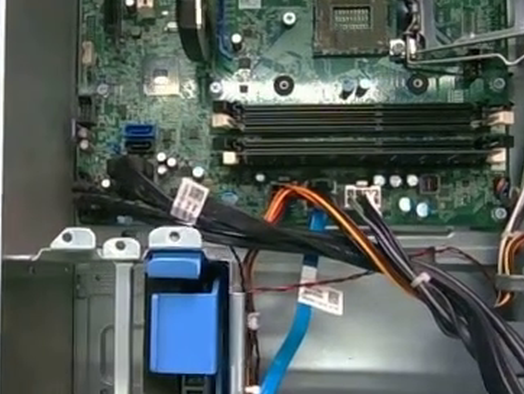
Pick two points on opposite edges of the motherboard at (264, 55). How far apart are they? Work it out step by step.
True size ≈ 24.2 cm
Edge pixels: (80, 52), (504, 61)
Size in pixels = √((504 − 80)² + (61 − 52)²) = 424 px
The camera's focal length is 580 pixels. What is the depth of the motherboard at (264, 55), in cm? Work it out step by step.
Depth = focal length × true size ÷ size in pixels = 580 × 24.2 ÷ 424 = 33.1 cm
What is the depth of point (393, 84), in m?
0.326
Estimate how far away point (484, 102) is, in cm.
30.7
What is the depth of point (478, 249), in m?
0.324
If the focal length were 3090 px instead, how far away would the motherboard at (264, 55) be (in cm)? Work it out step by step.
Depth = focal length × true size ÷ size in pixels = 3090 × 24.2 ÷ 424 = 176.4 cm
